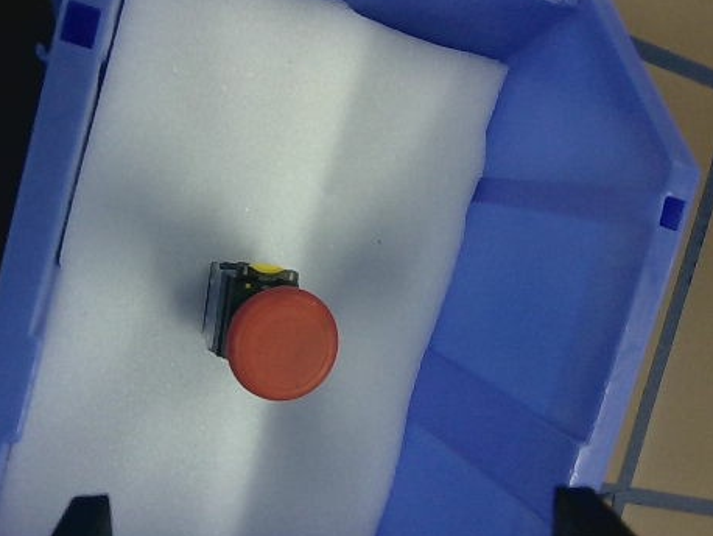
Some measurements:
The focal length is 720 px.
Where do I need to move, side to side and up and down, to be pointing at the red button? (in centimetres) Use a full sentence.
The sideways and vertical offset from the gripper's axis to the red button is 0.9 centimetres to the left and 1.7 centimetres up.
